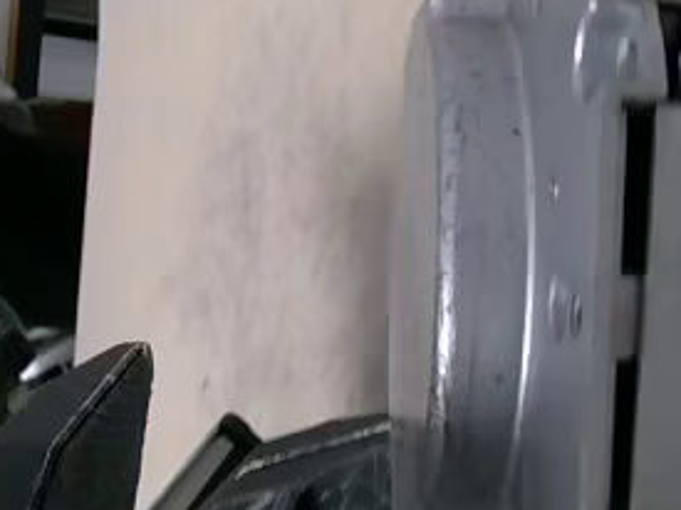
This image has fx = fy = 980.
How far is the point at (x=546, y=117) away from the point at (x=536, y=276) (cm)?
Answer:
Around 1.2 cm.
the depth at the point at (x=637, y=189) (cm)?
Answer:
I'd estimate 6.1 cm.
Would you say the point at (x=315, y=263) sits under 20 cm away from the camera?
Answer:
no
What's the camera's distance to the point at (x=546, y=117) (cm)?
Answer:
Close to 7.1 cm.
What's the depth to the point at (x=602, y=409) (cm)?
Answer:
That's 6.1 cm.
